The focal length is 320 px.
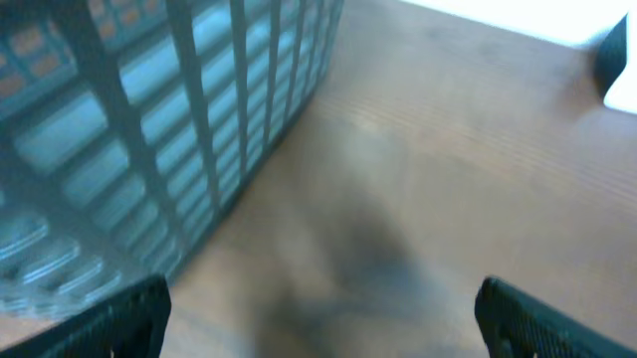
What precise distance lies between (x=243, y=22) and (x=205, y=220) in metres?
0.134

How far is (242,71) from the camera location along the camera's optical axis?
174 mm

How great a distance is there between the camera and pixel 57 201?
103 mm

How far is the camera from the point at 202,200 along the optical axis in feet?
0.664

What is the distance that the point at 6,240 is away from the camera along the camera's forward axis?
9.6 centimetres

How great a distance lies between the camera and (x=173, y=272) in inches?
8.82

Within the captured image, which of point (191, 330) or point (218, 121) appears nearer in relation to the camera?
point (218, 121)

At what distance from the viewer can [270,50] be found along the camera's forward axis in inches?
7.58

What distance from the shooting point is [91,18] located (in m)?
0.086

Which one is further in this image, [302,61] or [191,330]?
[302,61]

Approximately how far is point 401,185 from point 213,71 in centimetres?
22.5

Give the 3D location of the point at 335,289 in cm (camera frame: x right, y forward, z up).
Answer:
(1.2, 25.8, -8.8)

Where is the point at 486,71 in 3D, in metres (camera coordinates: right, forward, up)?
(0.234, 0.453, 0.154)

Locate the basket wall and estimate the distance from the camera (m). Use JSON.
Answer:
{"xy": [149, 118], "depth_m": 0.125}

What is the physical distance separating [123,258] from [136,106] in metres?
0.080

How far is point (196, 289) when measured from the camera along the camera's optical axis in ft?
0.807

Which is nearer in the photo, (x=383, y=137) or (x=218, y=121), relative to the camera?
(x=218, y=121)

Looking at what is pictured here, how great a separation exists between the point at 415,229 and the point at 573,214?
0.175 meters
